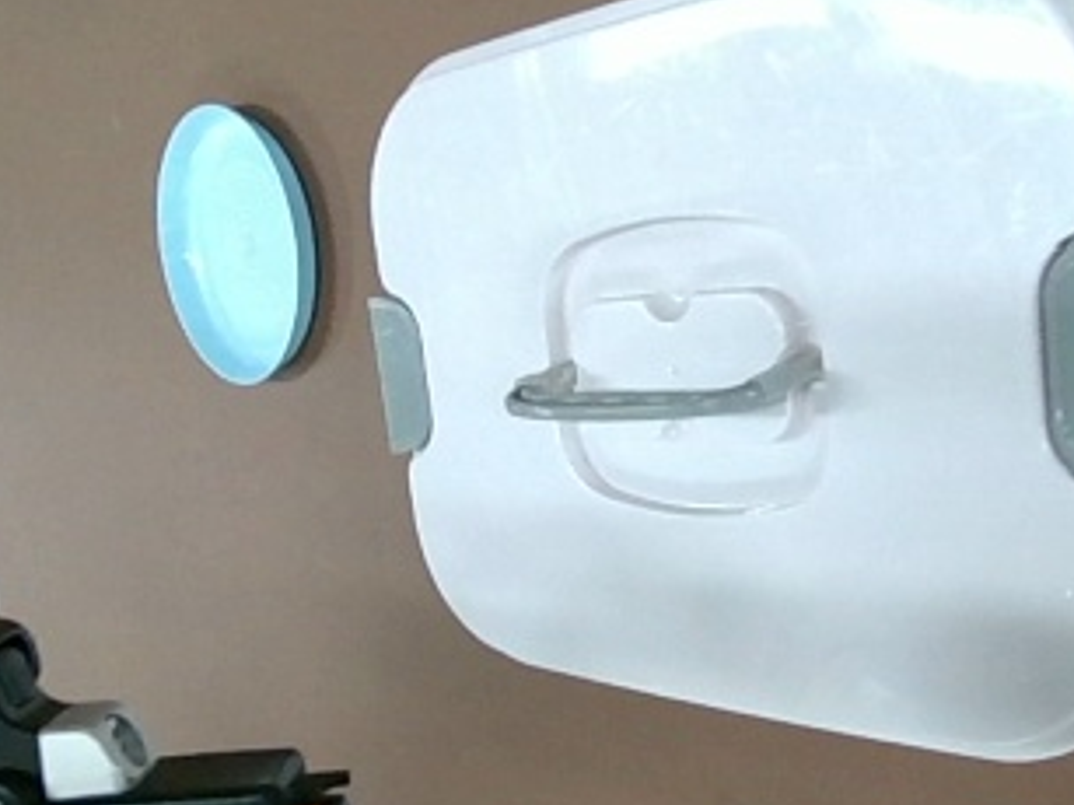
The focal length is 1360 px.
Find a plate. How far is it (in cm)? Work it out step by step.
Pixel: (239, 260)
Edge pixels: (237, 110), (237, 383)
Size in the image = 383 - 110 = 273 px
Real size ≈ 18.6 cm
Distance = focal length * real size / size in the image = 1360 * 18.6 / 273 = 92.7 cm
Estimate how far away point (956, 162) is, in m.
0.36
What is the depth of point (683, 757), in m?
0.72
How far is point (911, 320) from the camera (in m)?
0.38
